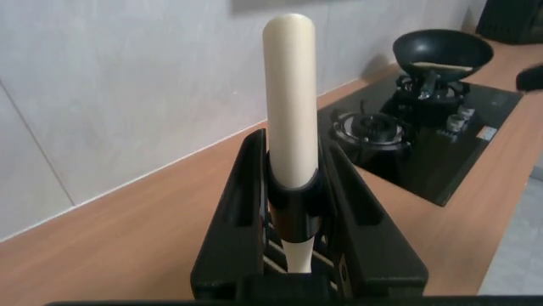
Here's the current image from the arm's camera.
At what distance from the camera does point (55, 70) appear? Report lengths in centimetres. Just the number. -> 45
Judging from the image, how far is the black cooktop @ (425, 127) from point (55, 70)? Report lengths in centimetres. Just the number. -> 83
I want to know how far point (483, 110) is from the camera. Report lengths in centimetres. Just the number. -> 79
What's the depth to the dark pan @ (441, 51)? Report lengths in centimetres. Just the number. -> 93
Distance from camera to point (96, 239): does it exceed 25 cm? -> yes
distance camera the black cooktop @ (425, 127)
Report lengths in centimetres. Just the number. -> 74
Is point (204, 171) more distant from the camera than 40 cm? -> yes
